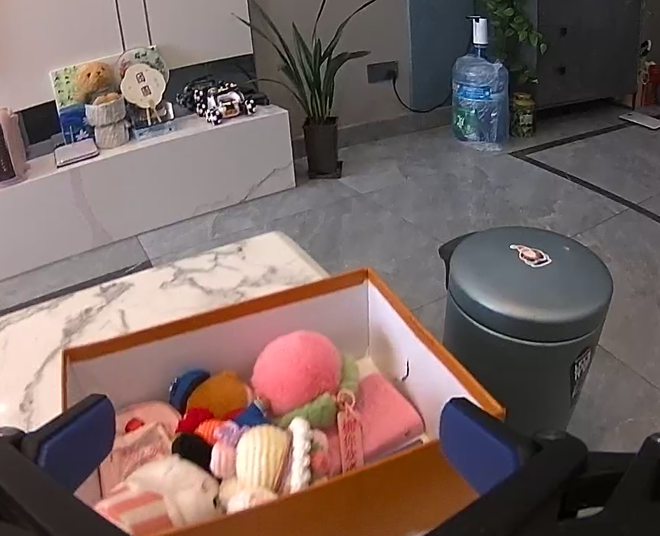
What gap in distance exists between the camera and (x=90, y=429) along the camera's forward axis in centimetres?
10.4

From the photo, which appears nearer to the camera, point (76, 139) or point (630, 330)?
point (630, 330)

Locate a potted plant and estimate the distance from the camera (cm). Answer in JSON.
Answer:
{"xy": [321, 85], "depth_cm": 188.1}

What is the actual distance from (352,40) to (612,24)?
5.292ft

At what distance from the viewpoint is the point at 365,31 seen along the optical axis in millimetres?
2125

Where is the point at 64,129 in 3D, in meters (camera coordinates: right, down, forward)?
(-0.930, -0.496, 1.642)

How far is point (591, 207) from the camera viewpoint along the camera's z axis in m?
1.737

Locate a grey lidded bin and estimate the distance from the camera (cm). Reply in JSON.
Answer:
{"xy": [527, 296], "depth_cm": 64.8}

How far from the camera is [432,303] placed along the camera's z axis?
1319 millimetres

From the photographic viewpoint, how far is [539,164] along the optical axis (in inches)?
82.54

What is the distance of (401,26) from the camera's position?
219.9cm

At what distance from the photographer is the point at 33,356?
57.5 centimetres

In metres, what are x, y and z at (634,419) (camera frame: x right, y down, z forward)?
(0.642, 0.307, 0.929)

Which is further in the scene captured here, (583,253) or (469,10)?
(469,10)

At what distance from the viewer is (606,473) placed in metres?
0.080

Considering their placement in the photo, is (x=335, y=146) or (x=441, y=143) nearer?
(x=335, y=146)

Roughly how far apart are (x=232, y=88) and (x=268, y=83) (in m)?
0.235

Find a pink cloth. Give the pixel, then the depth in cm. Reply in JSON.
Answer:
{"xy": [391, 415], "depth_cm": 45.7}

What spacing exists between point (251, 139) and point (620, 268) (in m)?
1.286

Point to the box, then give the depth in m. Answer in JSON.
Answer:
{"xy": [324, 506], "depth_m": 0.303}

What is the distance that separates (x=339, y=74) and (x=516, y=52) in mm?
896
